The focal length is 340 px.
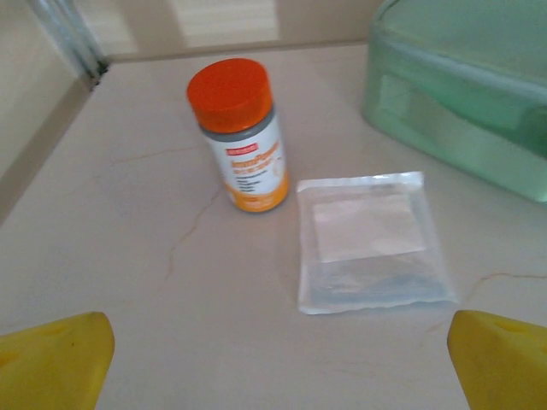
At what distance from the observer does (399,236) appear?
0.240m

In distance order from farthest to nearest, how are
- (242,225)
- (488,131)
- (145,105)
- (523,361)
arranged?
(145,105), (242,225), (488,131), (523,361)

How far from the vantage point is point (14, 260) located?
284mm

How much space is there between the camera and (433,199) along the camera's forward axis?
0.258m

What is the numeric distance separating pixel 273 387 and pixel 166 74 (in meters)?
0.379

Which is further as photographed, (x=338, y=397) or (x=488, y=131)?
(x=488, y=131)

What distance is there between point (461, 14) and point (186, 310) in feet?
0.962

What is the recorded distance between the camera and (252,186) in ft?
0.798

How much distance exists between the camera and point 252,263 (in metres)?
0.249

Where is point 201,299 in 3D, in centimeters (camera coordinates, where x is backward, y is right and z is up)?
(-23.8, -5.2, -6.7)

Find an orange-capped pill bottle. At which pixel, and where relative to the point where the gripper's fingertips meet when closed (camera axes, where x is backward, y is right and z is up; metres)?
(241,137), offset (-0.112, -0.021, 0.075)

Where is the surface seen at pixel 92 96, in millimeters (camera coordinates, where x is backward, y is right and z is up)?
(-418, -227, 135)

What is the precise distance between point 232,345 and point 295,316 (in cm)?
4.4

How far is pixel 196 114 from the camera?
20.2cm

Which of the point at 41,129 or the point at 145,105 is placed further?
the point at 41,129

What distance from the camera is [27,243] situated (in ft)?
0.962

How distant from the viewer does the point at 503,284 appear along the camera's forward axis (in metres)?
0.213

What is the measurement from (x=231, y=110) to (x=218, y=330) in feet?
0.465
